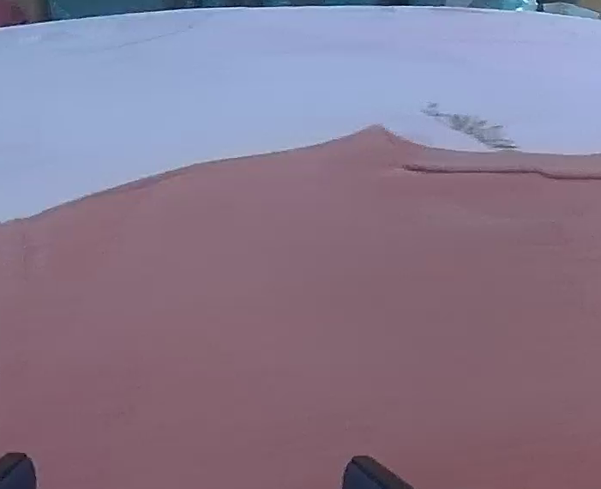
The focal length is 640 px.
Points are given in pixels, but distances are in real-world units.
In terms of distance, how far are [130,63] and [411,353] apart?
0.972ft

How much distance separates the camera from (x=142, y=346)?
0.777 ft

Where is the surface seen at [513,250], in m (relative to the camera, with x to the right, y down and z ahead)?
(0.100, 0.001, 0.288)

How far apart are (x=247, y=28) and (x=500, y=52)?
0.627 feet

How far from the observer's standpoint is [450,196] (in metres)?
0.316

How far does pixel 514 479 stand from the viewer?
0.198 metres

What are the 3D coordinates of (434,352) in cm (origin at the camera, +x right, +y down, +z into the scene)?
(5.2, 4.0, 23.9)

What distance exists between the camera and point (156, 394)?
0.221 m

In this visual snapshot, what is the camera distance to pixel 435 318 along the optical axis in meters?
0.252

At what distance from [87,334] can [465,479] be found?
15.2 cm

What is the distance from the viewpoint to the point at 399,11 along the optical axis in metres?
0.500

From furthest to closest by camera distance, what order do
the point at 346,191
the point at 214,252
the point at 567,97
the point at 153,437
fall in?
the point at 567,97 > the point at 346,191 > the point at 214,252 > the point at 153,437

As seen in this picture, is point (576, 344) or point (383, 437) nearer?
point (383, 437)

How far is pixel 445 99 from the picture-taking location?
399mm

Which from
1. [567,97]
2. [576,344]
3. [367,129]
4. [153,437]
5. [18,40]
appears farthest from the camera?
[18,40]

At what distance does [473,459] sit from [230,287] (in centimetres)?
12.0

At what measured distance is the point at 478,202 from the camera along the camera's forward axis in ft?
1.029

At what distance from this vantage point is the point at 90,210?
0.297m

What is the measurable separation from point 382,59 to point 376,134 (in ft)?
0.336

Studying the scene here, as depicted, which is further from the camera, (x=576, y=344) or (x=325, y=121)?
(x=325, y=121)

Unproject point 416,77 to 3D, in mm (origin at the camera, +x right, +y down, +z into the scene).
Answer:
(80, -113, 419)

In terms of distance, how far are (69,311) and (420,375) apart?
142 millimetres

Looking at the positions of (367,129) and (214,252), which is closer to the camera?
(214,252)
